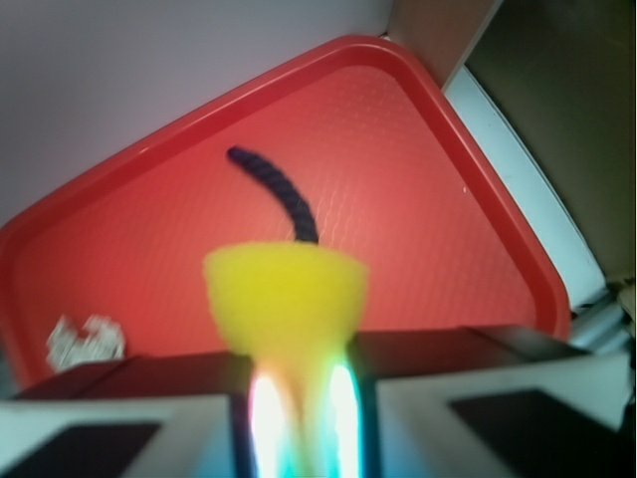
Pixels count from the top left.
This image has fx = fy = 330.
From the viewpoint of this photo, the spot at (631,161) is 19.0 cm away.
The distance separating the spot at (631,161) and the tray located at (428,228) is roughly 14.1 cm.
From the viewpoint of this photo, the tray located at (428,228) is 26.2 cm away.
A straight line from the spot at (458,153) to the spot at (341,254) would be 12.4 cm long.
Measured from the camera, the spot at (561,186) is 25.8 cm away.
